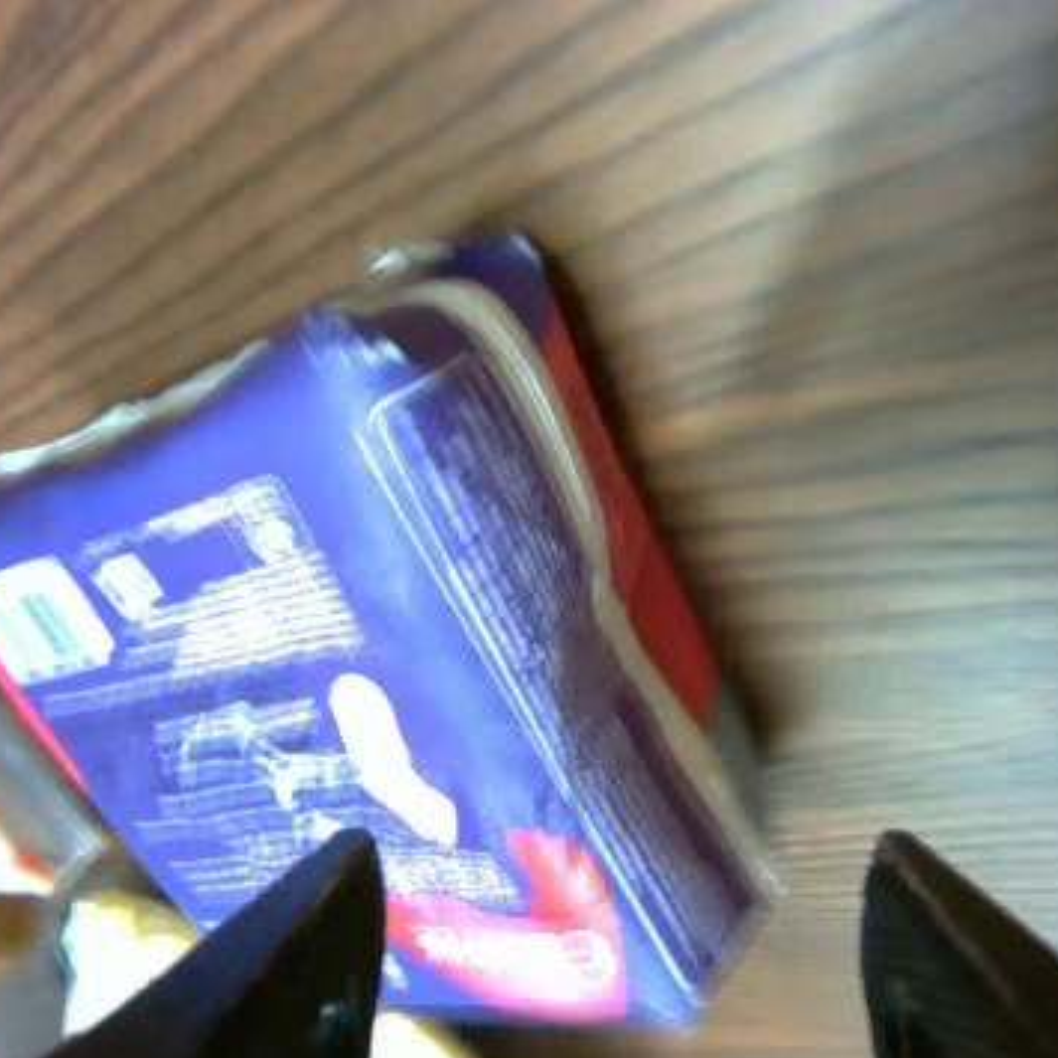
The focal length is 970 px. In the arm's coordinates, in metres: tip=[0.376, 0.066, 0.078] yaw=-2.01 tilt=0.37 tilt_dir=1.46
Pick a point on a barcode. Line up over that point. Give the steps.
Barcode: pixel (34, 618)
Where the gripper would land: (791, 498)
Error right in the picture ≈ -0.115 m
Error up in the picture ≈ -0.018 m
Picture right, in the arm's axes = (cos(yaw), sin(yaw)) = (cos(-2.01), sin(-2.01)) = (-0.425, -0.905)
Picture up, in the arm's axes = (-sin(yaw), cos(yaw)) = (0.905, -0.425)
Move = error right × picture right + error up × picture up = -0.115 × (-0.425, -0.905) + (-0.018) × (0.905, -0.425) = (0.033, 0.112) m
Target = tip + move = (0.376, 0.066) + (0.033, 0.112) = (0.409, 0.178) m
Length of the move = √(0.033² + 0.112²) = 0.117 m
Lined up already (within 0.02 m)? 0.117 ≥ 0.02, so no
